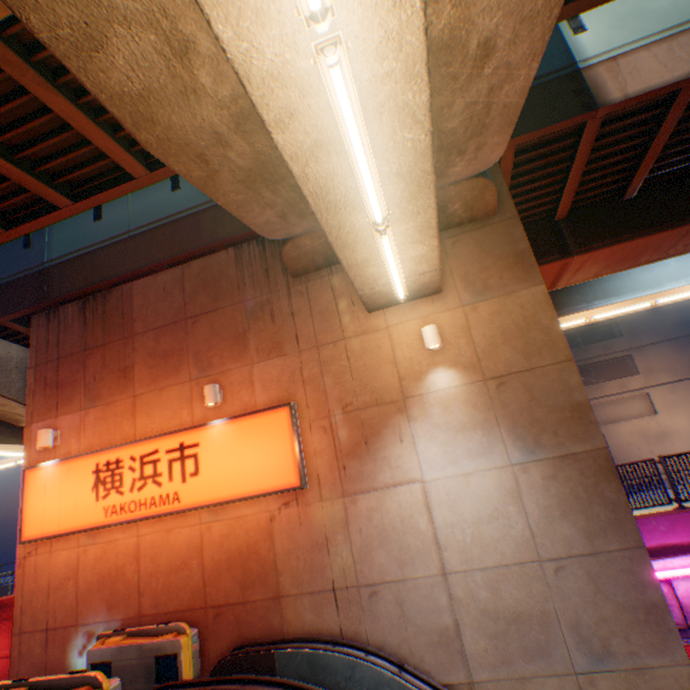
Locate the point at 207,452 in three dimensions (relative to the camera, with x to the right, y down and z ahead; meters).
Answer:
(-2.81, 2.20, 7.81)

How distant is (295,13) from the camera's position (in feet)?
9.32

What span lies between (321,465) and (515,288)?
4.97 m

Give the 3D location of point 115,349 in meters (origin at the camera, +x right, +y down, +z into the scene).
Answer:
(-5.60, 0.12, 9.43)

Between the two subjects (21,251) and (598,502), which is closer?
(598,502)

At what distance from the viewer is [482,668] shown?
5.79m

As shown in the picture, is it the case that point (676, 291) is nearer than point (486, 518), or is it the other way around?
point (486, 518)

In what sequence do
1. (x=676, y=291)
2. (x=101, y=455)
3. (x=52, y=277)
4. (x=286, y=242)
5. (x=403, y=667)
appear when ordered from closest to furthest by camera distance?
(x=403, y=667)
(x=286, y=242)
(x=101, y=455)
(x=52, y=277)
(x=676, y=291)

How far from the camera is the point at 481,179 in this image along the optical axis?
719cm

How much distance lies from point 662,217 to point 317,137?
11.0 metres

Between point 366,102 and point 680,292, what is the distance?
57.9ft

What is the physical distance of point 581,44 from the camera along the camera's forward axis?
8546 millimetres

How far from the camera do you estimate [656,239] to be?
34.9 feet

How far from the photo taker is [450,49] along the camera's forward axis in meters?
4.02

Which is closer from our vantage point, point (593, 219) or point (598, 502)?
point (598, 502)

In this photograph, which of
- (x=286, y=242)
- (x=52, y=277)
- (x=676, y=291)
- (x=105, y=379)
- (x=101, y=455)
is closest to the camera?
(x=286, y=242)

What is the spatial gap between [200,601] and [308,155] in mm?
7878

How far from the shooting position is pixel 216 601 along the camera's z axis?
7100 millimetres

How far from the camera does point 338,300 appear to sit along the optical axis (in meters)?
8.25

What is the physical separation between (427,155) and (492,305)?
384 cm

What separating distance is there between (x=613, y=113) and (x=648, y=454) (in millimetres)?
26938

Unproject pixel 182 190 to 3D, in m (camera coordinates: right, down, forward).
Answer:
(-4.31, -4.06, 10.41)

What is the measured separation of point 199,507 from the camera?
24.6 feet
